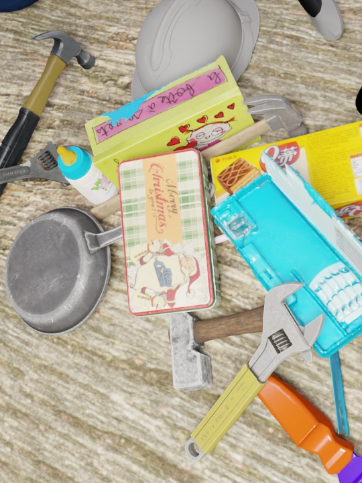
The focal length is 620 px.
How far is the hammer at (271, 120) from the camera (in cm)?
86.6
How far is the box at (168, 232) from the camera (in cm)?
78.1
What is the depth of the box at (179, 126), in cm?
86.8
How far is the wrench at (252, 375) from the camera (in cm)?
70.7
